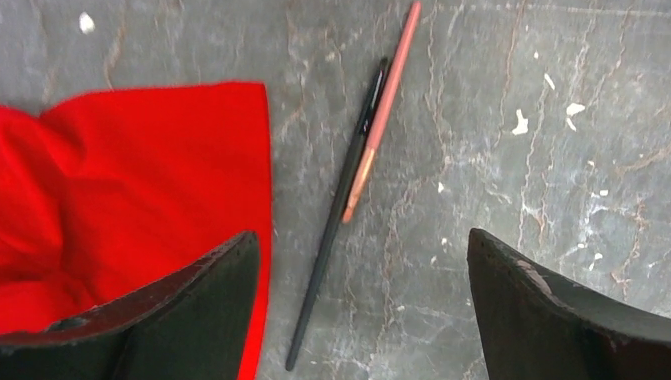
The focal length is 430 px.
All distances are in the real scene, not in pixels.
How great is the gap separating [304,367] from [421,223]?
9.8 centimetres

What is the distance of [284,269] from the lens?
0.713 ft

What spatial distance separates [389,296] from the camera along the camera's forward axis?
0.215 metres

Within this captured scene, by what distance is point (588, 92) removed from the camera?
186 mm

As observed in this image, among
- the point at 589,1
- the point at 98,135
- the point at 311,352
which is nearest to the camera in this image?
the point at 589,1

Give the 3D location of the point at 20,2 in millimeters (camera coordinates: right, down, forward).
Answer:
(-142, -85, 204)

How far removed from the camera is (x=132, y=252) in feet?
0.705

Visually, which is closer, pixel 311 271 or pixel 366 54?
pixel 366 54

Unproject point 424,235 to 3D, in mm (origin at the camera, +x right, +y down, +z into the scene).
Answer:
(43, 22, 207)

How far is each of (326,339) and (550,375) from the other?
157 mm

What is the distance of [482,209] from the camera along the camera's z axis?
0.201 meters

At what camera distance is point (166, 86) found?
205 mm

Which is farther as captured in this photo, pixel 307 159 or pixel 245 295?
pixel 307 159

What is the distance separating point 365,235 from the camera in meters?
0.210

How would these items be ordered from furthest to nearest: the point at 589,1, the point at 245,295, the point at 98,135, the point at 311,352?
the point at 311,352, the point at 98,135, the point at 589,1, the point at 245,295

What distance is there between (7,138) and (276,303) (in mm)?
140

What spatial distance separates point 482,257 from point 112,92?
7.06 inches

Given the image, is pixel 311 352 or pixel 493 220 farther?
pixel 311 352

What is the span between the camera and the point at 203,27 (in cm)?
19.8

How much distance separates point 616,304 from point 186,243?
18.1 cm

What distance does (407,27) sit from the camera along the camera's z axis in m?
0.185

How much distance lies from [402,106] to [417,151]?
0.022 meters

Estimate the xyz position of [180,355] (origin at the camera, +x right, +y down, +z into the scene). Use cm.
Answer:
(-3.0, 3.3, 8.8)
